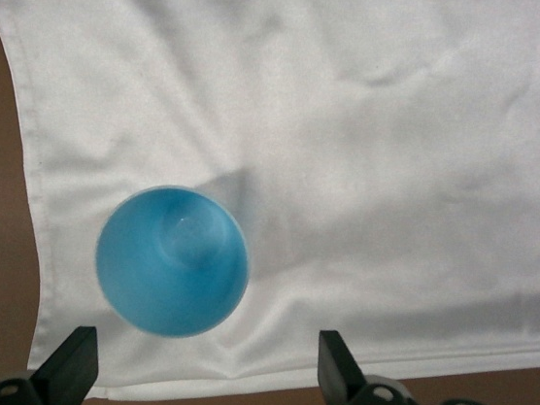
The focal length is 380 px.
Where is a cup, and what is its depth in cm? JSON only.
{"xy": [173, 260], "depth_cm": 26.3}
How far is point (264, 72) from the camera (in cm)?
25.3
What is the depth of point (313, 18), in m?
0.250
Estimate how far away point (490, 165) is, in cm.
25.6
